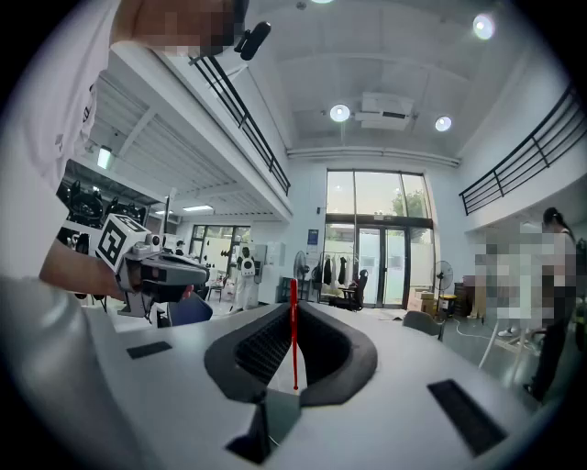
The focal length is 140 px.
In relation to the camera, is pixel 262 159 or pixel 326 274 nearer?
pixel 262 159

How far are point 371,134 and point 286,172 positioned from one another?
3.10 meters

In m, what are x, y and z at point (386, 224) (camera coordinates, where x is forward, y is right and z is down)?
(3.611, 2.664, -0.284)

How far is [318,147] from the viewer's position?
423.6cm

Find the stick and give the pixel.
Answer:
(293, 335)

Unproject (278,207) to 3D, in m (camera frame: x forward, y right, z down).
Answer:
(3.245, -0.393, -0.624)

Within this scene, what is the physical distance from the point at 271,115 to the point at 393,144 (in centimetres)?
389.0

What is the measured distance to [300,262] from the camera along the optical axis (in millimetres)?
2926

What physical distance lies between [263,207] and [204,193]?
1.60m

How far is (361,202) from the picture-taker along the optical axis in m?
3.93

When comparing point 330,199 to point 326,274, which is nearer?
point 326,274

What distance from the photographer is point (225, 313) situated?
8.702 ft

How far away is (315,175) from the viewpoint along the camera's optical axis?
4297mm

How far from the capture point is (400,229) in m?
3.53

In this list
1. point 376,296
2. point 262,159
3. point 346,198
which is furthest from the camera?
point 346,198

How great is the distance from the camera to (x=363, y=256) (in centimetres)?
363.6

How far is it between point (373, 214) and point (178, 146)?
471.2 centimetres

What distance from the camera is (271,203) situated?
9.596 ft
